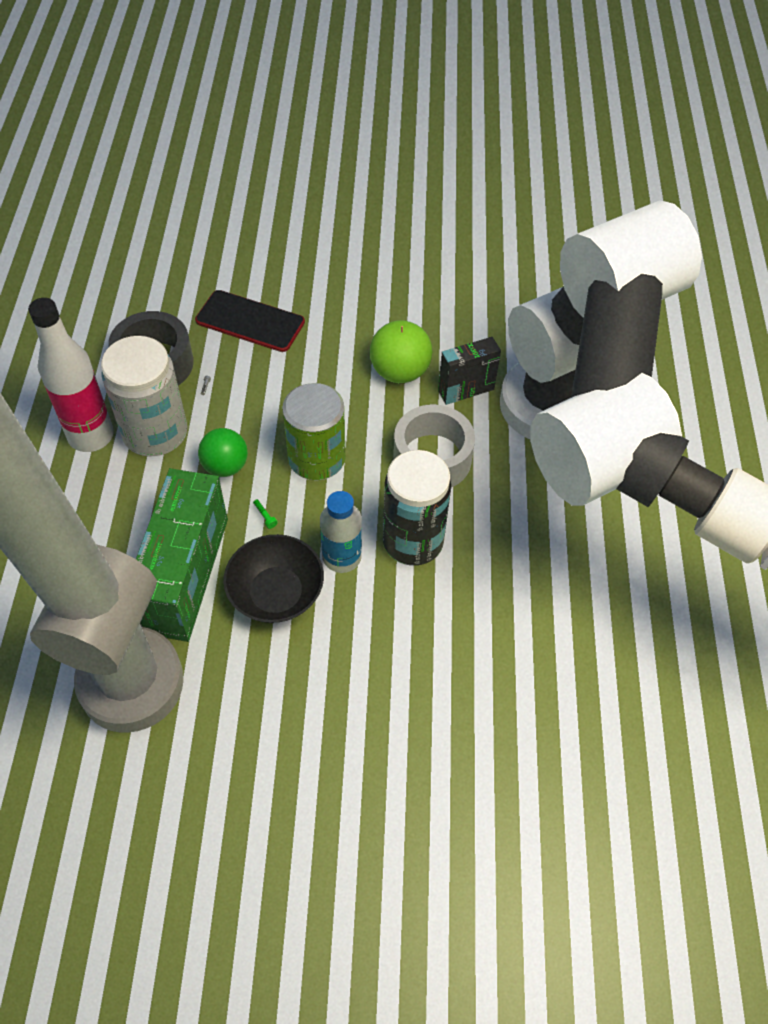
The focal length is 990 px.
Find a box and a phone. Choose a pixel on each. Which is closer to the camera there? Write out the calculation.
Box: pixel (182, 550), depth ≈ 108.6 cm
Phone: pixel (250, 320), depth ≈ 139.1 cm
Depths: 108.6 < 139.1
Answer: box
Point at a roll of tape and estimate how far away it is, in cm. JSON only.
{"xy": [441, 427], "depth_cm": 128.2}
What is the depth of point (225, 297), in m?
1.414
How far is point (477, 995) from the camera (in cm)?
94.0
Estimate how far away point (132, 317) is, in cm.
133.7
